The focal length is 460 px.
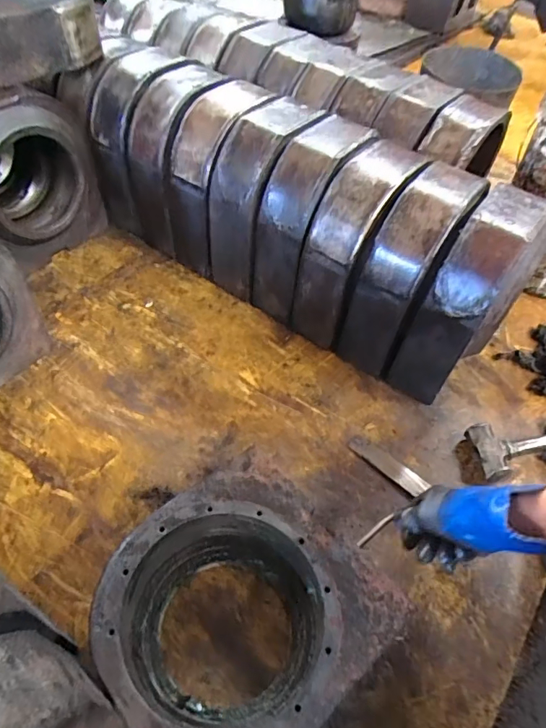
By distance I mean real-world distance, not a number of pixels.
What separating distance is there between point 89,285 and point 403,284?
24.66 inches

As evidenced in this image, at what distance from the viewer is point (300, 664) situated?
1.770 ft

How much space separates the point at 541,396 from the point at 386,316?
349 millimetres

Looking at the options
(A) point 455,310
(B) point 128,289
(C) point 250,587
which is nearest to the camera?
(C) point 250,587

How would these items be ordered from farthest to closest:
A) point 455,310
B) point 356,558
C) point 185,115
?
point 185,115 → point 455,310 → point 356,558

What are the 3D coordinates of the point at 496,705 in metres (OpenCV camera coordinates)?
(0.278, 0.425, 0.543)

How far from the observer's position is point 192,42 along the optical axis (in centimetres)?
114.3

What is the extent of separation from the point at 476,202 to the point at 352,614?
0.610 meters

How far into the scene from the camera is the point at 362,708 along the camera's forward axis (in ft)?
1.737

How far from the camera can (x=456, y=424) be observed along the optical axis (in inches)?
32.15

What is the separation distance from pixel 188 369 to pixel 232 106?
19.27 inches

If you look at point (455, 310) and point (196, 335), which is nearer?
point (455, 310)

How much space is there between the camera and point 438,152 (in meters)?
0.892

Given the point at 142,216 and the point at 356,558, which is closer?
the point at 356,558

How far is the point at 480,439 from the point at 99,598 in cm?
60.9

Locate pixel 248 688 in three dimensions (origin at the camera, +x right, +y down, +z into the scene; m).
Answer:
(-0.030, 0.398, 0.531)

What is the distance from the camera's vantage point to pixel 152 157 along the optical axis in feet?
2.919

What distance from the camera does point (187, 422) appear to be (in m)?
0.778

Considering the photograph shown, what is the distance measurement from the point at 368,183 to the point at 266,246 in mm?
199

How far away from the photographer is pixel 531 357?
3.071ft

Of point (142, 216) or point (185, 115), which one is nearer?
point (185, 115)

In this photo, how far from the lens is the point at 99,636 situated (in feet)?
1.520

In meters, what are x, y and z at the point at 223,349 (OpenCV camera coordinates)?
(-0.095, -0.023, 0.885)
